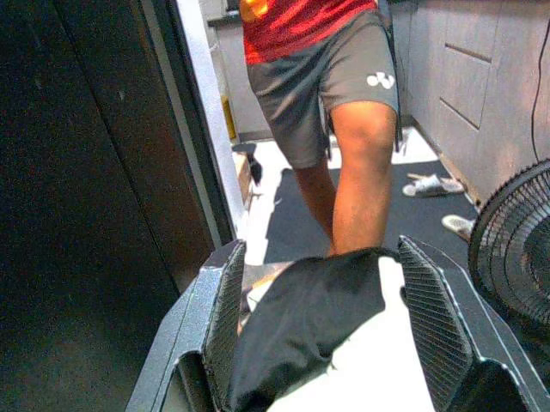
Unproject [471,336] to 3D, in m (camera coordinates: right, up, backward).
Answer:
(0.039, -0.026, -0.070)

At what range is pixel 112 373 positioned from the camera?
9.42 inches

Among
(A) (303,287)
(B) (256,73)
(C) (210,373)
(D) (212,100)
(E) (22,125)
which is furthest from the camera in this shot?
(D) (212,100)

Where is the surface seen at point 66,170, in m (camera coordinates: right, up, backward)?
(-0.129, 0.023, -0.215)

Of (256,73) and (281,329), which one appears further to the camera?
(256,73)

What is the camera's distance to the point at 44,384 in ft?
0.598

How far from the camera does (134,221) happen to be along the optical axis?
288 millimetres

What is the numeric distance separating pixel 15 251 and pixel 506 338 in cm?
20.4

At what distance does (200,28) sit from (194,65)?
15.9 cm

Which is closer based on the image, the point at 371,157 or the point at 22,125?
the point at 22,125

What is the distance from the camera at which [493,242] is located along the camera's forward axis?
589mm

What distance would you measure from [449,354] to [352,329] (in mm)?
289

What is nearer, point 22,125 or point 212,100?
point 22,125

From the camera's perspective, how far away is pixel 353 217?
2.320ft

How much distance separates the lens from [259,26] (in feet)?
2.717

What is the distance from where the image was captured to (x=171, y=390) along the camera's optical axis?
6.5 cm

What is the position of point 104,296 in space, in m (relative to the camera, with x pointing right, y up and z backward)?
(-0.118, -0.060, -0.240)

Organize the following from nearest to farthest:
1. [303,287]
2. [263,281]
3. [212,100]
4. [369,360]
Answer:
1. [369,360]
2. [303,287]
3. [263,281]
4. [212,100]

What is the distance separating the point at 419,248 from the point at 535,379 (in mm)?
43

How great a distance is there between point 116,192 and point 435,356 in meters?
0.247

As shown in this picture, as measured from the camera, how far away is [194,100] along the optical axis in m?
1.040

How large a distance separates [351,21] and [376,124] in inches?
10.30

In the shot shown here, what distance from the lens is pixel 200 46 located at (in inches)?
43.22
